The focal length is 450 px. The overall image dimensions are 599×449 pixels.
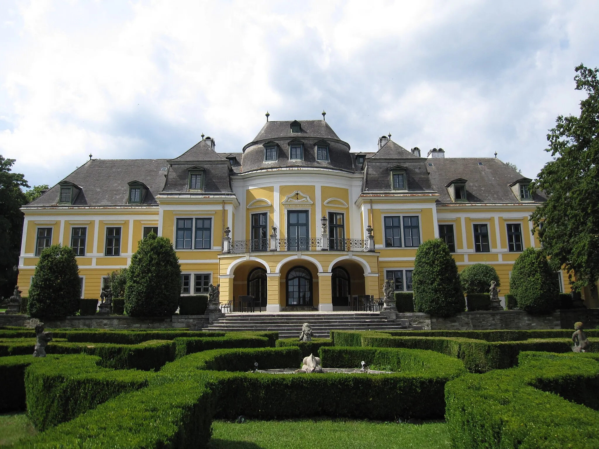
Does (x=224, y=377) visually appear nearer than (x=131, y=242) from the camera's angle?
Yes

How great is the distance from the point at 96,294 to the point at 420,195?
72.6 ft

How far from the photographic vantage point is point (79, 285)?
2264 cm

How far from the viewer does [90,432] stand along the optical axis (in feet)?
13.9

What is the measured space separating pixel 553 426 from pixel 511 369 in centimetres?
371

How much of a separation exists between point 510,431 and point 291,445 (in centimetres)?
310

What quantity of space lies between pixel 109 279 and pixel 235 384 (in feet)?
74.2

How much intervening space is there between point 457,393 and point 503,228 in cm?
2816

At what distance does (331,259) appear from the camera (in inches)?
1007

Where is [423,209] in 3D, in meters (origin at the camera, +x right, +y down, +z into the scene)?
(8.11, -0.97, 29.39)

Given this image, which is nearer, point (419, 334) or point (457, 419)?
point (457, 419)

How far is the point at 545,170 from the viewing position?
2372 cm

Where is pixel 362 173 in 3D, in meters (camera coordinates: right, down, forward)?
(4.31, -3.47, 30.62)

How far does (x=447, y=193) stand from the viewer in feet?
107

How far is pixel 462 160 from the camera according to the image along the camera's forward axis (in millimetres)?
35906

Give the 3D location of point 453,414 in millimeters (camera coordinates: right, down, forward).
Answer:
(2018, 2493, 5859)

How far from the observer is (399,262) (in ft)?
94.3

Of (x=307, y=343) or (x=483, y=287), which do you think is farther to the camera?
(x=483, y=287)

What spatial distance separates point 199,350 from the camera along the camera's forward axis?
14102mm

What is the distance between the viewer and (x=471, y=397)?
5625 mm

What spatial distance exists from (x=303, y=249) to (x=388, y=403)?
1904 cm

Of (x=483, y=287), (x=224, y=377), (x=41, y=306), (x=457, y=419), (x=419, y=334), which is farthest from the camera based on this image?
(x=483, y=287)

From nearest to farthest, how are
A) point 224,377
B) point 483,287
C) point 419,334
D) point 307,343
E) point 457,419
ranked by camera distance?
point 457,419, point 224,377, point 307,343, point 419,334, point 483,287
